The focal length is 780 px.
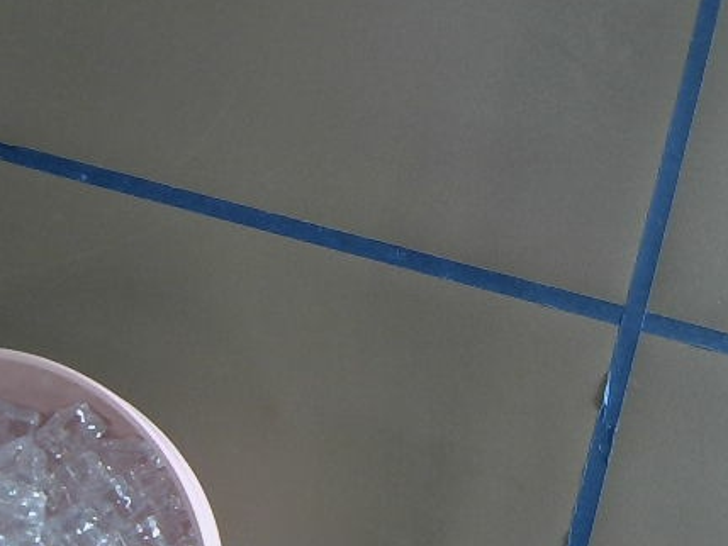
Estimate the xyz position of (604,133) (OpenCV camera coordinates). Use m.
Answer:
(0.123, -0.072, 0.393)

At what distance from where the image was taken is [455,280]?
39.0cm

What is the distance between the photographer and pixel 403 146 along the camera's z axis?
15.98 inches

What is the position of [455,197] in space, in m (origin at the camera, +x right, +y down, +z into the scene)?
(0.047, -0.038, 0.397)

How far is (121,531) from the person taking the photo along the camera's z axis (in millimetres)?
342

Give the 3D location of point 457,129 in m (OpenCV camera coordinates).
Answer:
(0.048, -0.074, 0.404)

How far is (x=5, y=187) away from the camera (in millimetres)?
429

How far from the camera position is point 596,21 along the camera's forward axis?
1.329 feet

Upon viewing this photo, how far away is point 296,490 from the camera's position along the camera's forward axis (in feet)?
1.249

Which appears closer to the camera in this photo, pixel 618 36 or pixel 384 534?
pixel 384 534

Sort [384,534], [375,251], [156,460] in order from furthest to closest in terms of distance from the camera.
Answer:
[375,251] → [384,534] → [156,460]

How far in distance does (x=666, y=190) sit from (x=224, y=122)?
0.754 feet

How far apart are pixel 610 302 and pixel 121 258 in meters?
0.248

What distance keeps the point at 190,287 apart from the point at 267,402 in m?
0.071

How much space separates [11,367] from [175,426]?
9.5 cm

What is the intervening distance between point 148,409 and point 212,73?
178 mm

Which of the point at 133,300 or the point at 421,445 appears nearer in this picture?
the point at 421,445

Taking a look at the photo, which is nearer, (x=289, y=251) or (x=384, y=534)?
(x=384, y=534)

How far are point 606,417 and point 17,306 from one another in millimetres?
300

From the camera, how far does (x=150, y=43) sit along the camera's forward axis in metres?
0.435

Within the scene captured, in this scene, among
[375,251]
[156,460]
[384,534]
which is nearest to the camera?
[156,460]

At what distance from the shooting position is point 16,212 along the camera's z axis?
1.398ft

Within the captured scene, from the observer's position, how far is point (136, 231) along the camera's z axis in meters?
0.415
